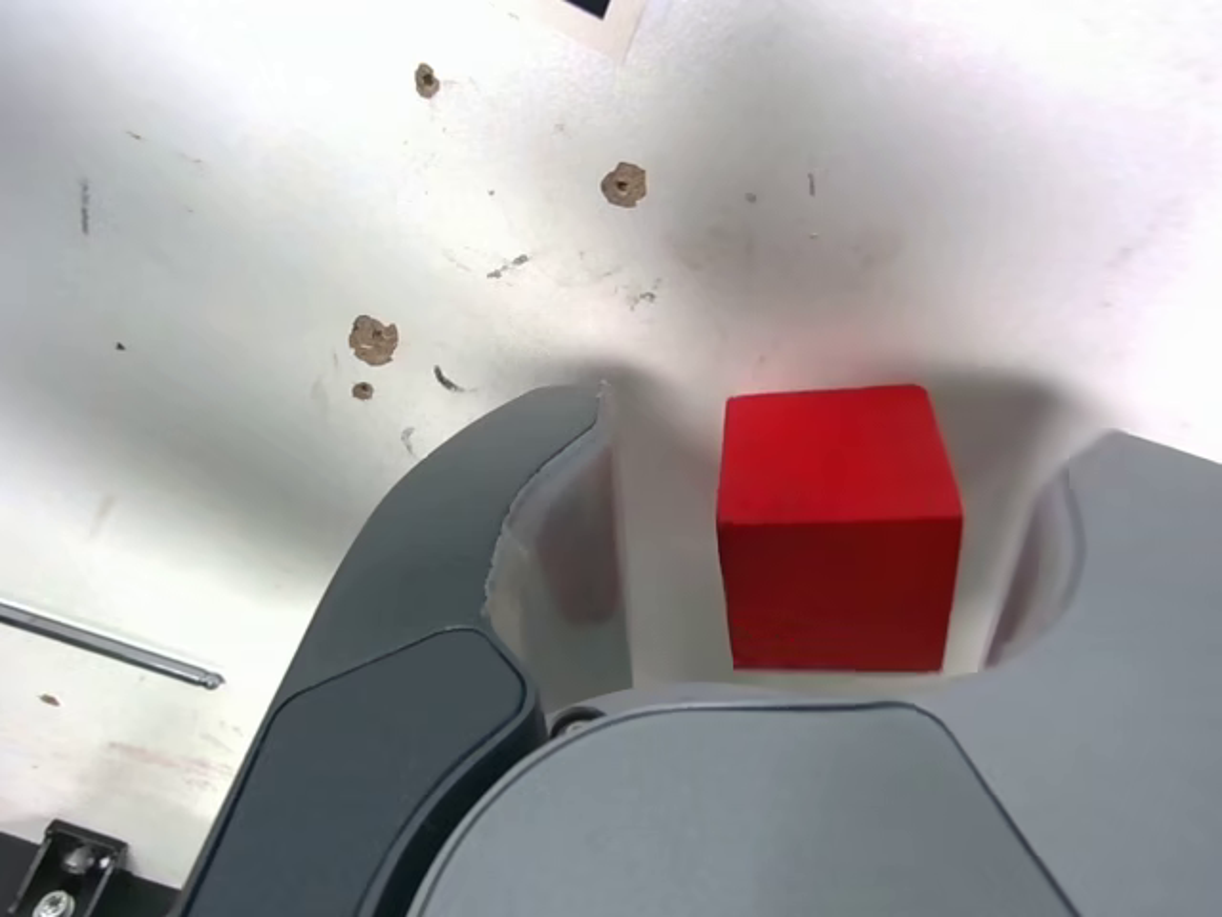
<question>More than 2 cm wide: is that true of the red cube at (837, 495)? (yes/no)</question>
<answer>Yes.</answer>
